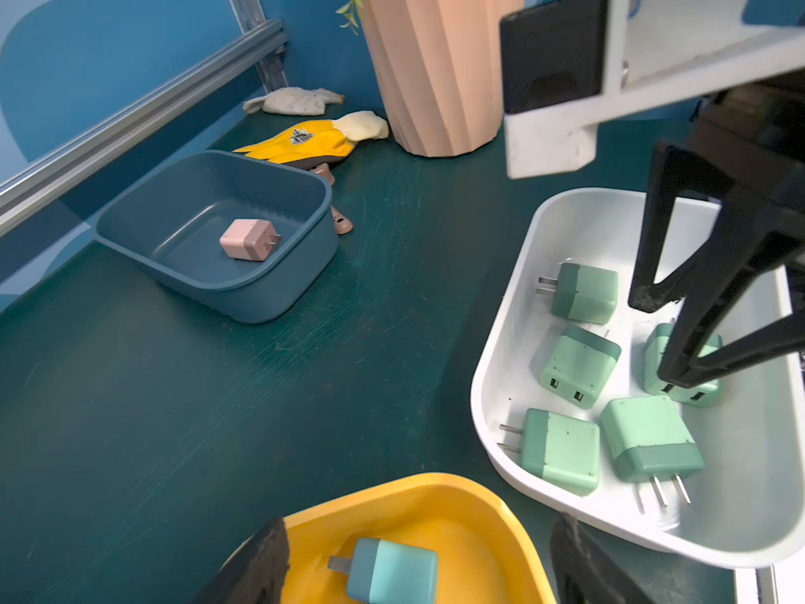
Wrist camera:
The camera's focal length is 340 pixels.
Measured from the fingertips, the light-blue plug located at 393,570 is 100 mm away.
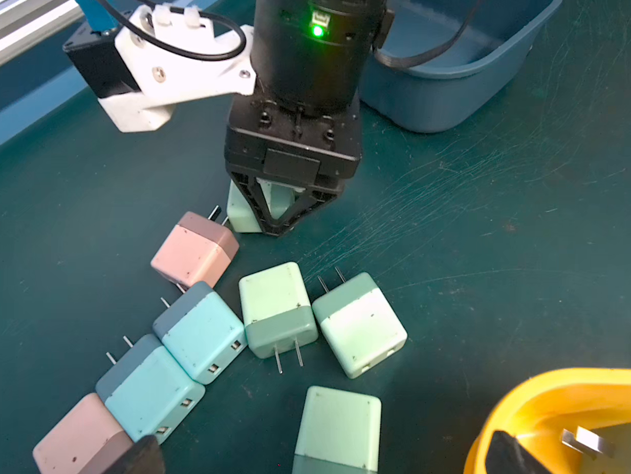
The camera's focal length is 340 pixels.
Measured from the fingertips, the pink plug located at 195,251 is 156 mm away.
